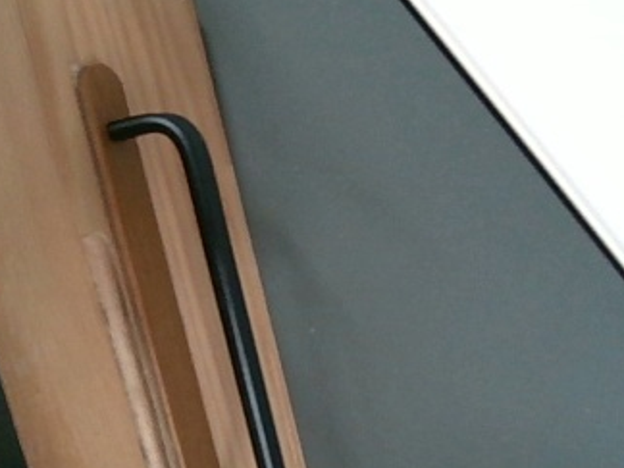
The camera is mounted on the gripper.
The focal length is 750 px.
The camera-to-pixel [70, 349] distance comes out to 21.5 cm.
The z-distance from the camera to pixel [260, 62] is 38.4 cm.
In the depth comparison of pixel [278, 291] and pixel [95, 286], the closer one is pixel [95, 286].
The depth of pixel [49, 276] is 21.2 cm.
